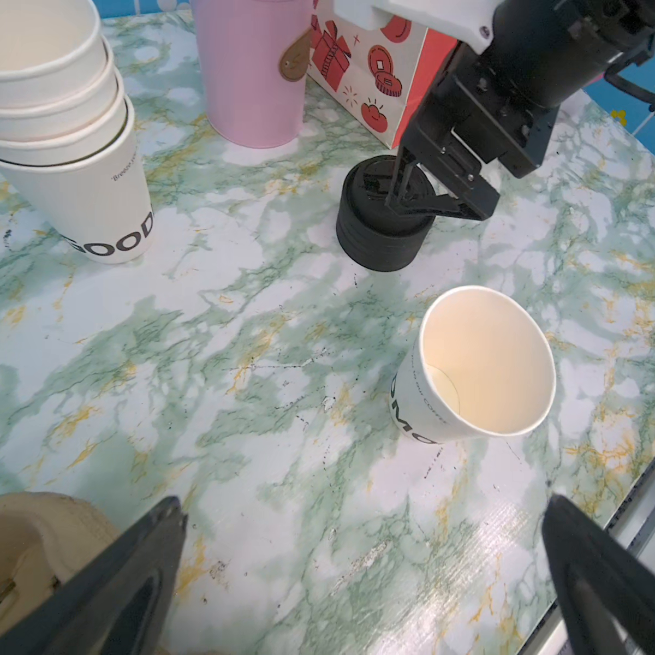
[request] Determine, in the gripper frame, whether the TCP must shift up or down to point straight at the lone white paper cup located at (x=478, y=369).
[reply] down
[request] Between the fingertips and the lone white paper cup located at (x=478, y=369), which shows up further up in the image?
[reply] the lone white paper cup located at (x=478, y=369)
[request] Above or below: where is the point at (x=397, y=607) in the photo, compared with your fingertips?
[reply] below
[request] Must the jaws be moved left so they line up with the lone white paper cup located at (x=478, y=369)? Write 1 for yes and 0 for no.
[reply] 0
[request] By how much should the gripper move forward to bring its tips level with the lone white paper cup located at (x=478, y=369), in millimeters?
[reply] roughly 171 mm
